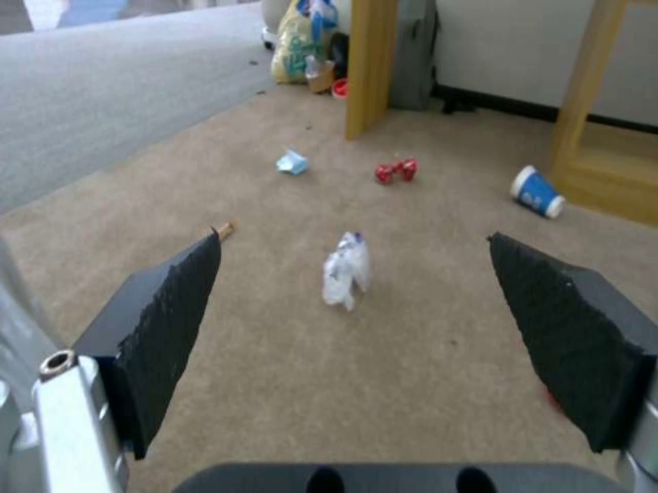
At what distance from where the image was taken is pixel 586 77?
2.796ft

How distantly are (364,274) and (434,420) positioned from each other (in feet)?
0.77

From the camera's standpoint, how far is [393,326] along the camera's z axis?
61.6 cm

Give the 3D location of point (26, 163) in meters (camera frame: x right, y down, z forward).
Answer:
(-0.941, -0.189, 1.022)

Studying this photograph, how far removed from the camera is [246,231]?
0.81m

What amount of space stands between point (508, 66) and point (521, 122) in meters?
0.20

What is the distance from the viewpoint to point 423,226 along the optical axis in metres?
0.84

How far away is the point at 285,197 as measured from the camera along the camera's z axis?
0.92m

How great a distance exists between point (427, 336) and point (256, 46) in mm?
2199

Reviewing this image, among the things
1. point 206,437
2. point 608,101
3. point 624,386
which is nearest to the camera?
point 624,386

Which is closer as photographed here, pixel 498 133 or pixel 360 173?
pixel 360 173

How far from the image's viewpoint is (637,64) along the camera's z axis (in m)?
1.22

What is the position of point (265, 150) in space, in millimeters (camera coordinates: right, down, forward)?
(-218, -245, 1137)

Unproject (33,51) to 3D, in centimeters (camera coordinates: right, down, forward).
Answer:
(-182.9, -89.8, 203.8)

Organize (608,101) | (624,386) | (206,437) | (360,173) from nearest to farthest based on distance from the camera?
(624,386) < (206,437) < (360,173) < (608,101)

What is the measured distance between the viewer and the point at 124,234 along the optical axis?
78.6 cm

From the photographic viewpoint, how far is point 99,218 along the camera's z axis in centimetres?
82.8

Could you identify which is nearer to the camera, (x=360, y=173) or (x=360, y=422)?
(x=360, y=422)

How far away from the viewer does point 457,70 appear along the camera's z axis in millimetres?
1524

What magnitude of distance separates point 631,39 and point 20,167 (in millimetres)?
2101

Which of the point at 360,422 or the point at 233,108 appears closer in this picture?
the point at 360,422

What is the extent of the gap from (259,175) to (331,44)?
0.87 m

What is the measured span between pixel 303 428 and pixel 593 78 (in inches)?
37.15
